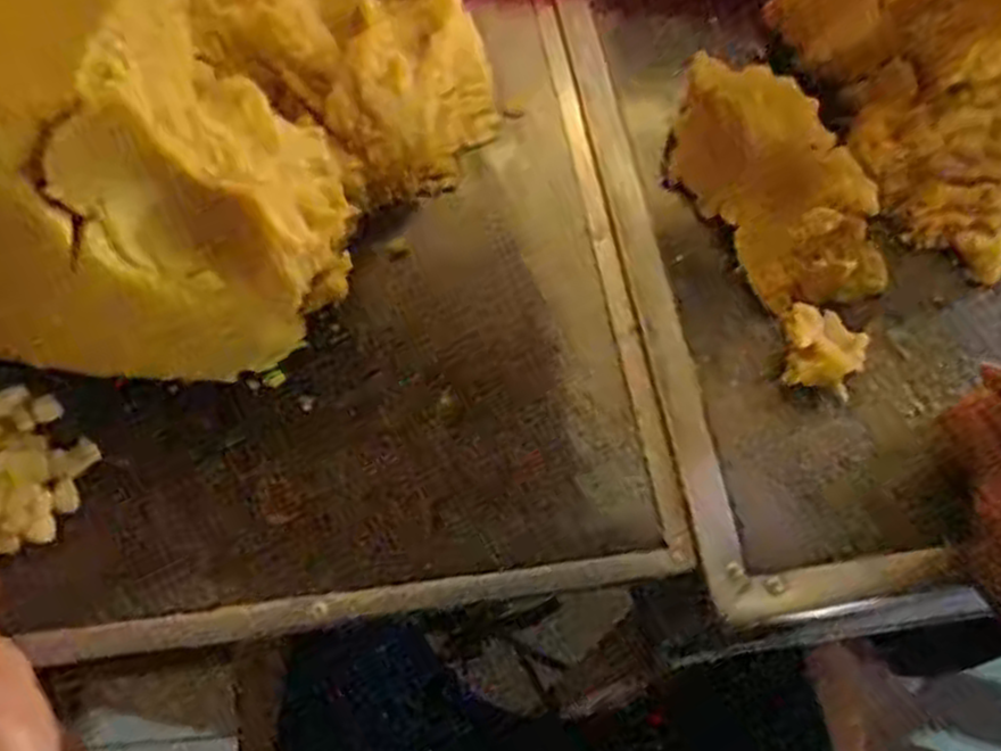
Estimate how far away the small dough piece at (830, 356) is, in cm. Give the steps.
Edges: (825, 308), (825, 391)
Actual size ~ 4.6 cm
Size in pixels = 391 - 308 = 83 px
Focal length ~ 890 px
Depth = focal length * actual size / size in pixels = 890 * 4.6 / 83 = 49.3 cm
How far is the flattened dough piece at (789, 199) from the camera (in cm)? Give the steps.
Edges: (693, 56), (877, 295)
Actual size ~ 17.8 cm
Size in pixels = sqrt((877 - 693)**2 + (295 - 56)**2) = 302 px
Depth = focal length * actual size / size in pixels = 890 * 17.8 / 302 = 52.5 cm
